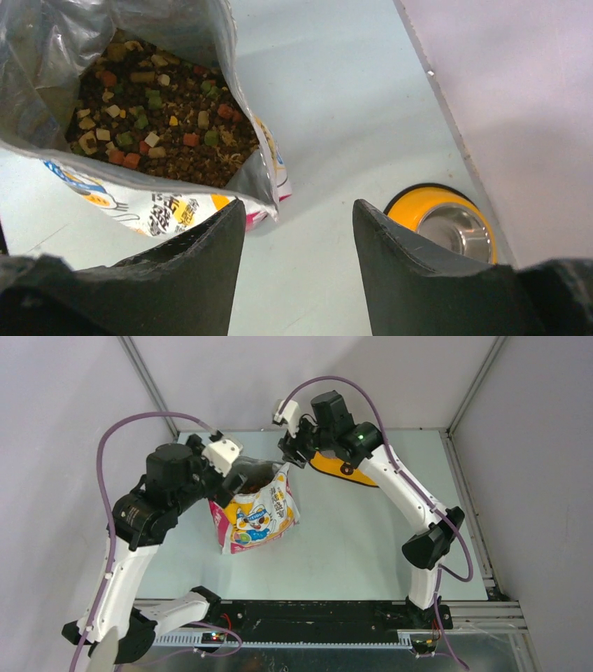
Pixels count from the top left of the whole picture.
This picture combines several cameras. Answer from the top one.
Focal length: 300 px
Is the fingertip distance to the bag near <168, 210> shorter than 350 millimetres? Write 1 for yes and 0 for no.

1

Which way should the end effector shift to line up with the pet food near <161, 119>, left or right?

Left

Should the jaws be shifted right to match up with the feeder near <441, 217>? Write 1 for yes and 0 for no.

1

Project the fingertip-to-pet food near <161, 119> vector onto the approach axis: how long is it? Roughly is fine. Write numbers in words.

One hundred fifty-seven millimetres

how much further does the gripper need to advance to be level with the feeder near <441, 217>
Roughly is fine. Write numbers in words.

One hundred seventy-five millimetres

